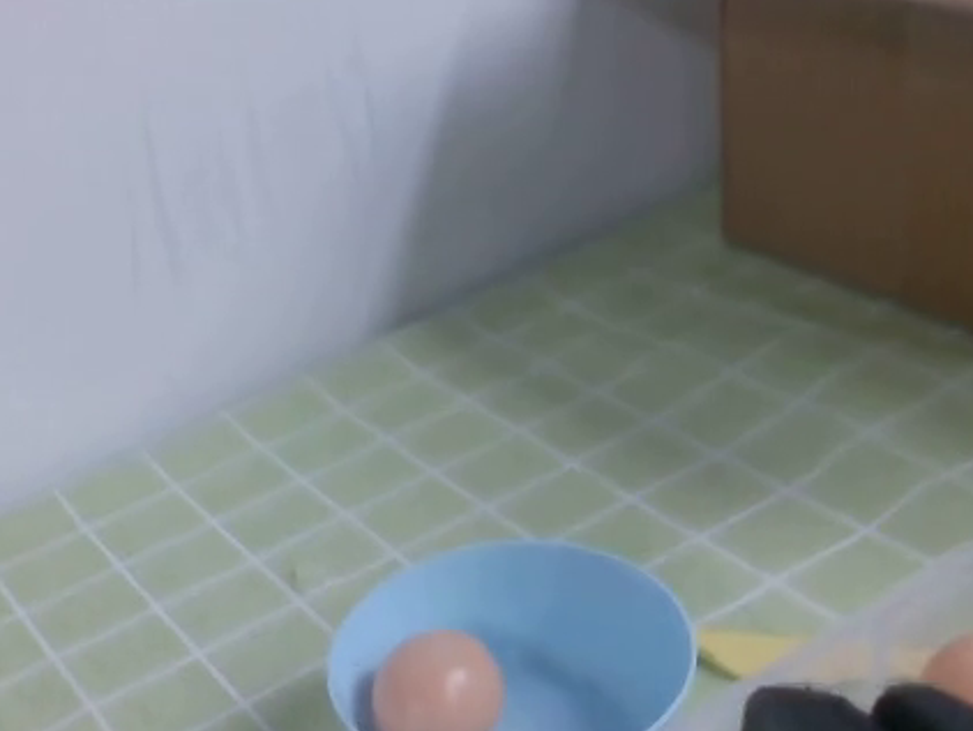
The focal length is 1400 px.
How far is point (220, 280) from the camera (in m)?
0.727
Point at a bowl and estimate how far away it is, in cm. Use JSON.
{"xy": [591, 642], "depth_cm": 50.5}
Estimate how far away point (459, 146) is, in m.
0.776
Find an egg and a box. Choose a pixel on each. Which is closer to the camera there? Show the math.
Egg: at (439, 690), depth ≈ 47.6 cm
Box: at (888, 54), depth ≈ 65.2 cm
Compare the depths: 47.6 < 65.2
Closer: egg
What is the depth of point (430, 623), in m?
0.520
